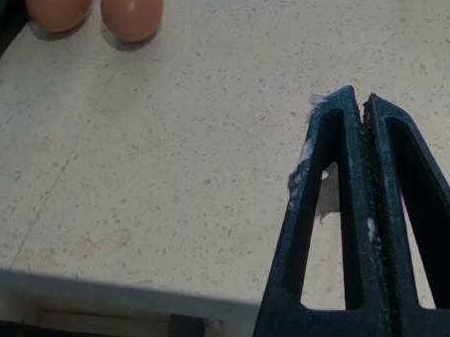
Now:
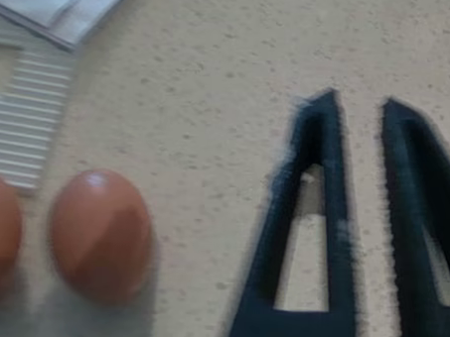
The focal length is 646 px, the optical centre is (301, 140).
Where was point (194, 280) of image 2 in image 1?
[182, 48]
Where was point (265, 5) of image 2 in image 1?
out of view
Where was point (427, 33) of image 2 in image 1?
out of view
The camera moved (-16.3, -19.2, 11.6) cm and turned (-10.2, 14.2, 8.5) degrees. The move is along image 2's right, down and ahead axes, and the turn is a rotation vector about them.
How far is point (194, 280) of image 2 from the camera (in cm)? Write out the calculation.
Same point in image 1: (182, 48)
Lens distortion: small
Corrected for the turn = (182, 48) rotated by (10.2, -14.2, -8.5) degrees = (-28, -53)
Shift in y = -53 − 280 = -333 px
Pixels from centre = -53 − 140 = -193 px
Depth = (focal length × move down − pixels from centre × move ahead) / shift = (646 × (-19.2) − (-193) × 11.6) / (-333) = (-12403.2 − (-2238.8)) / (-333) = -10164.4 / (-333) = 30.5 cm
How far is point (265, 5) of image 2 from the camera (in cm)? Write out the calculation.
Same point in image 1: out of view, so can't triangulate
Depth ≈ 37.7 cm
